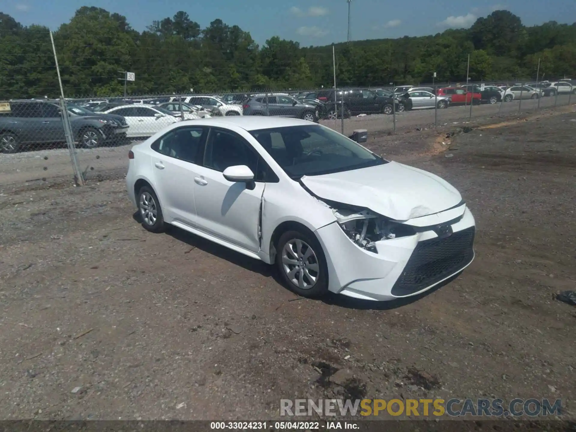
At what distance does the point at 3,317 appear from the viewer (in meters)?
4.51

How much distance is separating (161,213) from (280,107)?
44.3 ft

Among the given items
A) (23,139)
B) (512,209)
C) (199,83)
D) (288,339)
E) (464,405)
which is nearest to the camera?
(464,405)

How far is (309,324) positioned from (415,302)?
106cm

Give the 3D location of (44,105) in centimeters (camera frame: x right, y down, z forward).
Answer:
(-751, -340, 1502)

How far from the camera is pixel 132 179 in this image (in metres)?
6.80

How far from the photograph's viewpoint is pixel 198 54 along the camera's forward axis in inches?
2392

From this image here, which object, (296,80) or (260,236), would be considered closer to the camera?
(260,236)

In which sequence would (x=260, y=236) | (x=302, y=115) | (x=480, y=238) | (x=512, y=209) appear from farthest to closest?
(x=302, y=115)
(x=512, y=209)
(x=480, y=238)
(x=260, y=236)

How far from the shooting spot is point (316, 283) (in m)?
4.45

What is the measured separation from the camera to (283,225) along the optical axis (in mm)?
4652

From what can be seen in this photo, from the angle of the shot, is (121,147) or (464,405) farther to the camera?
(121,147)

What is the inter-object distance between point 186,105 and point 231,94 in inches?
375

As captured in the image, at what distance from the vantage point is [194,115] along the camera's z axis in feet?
58.3

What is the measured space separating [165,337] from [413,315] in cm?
214

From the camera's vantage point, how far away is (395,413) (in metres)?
3.13

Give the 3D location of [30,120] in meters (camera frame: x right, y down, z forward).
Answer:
(-7.83, -2.91, 14.82)

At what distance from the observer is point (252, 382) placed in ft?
11.3

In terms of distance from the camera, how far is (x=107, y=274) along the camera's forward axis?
5.43 m

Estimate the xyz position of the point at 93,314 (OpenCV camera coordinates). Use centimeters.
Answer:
(-180, 91, 451)

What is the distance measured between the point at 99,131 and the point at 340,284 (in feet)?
42.2

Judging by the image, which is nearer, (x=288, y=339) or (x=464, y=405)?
(x=464, y=405)

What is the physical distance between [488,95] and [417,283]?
3975 cm
